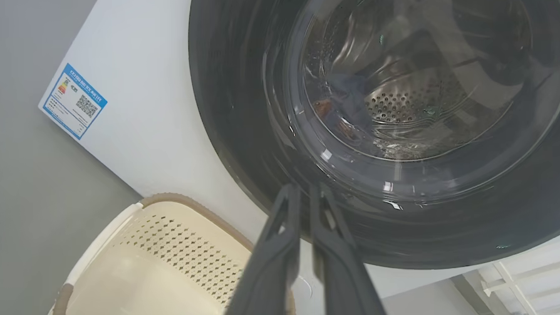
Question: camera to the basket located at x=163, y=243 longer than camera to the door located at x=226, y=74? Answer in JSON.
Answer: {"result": true}

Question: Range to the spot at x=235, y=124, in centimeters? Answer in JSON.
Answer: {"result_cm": 40.8}

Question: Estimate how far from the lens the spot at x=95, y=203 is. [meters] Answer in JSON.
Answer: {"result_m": 0.485}

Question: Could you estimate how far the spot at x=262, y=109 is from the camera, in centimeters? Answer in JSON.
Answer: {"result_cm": 39.4}

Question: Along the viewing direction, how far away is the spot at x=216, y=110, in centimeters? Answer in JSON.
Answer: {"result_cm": 40.8}

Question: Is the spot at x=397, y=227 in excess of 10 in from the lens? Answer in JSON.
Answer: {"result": true}

